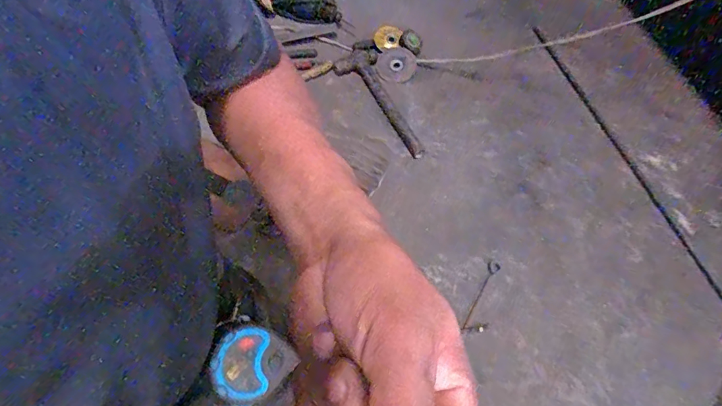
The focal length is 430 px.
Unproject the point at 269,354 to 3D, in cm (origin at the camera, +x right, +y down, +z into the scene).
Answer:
(-9.3, 15.3, 43.2)

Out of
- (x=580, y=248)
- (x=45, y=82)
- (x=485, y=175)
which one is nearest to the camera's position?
(x=45, y=82)

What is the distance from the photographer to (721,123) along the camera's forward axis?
0.786 metres

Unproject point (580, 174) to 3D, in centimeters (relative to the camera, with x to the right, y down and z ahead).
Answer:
(45.2, -5.8, 87.7)

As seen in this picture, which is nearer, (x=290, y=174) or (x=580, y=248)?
(x=290, y=174)

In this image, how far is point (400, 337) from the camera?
0.588 feet

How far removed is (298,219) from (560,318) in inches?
25.37

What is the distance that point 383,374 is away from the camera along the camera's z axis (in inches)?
6.88

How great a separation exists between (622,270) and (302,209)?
2.408 ft

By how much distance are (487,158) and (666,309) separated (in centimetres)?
41.8

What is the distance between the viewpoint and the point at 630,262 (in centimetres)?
78.2

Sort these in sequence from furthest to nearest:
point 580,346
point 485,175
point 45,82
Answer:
point 485,175 > point 580,346 > point 45,82

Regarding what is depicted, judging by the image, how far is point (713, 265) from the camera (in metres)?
0.768

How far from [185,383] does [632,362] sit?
2.254 ft

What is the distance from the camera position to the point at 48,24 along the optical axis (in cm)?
30.3

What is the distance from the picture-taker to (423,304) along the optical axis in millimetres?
192

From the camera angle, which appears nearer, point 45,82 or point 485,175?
point 45,82

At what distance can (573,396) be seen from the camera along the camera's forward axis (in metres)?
0.675

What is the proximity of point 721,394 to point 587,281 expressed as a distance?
24.4 cm

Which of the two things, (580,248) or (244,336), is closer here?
(244,336)

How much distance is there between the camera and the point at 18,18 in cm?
29.7

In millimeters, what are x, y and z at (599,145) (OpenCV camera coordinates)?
(506, -121, 905)
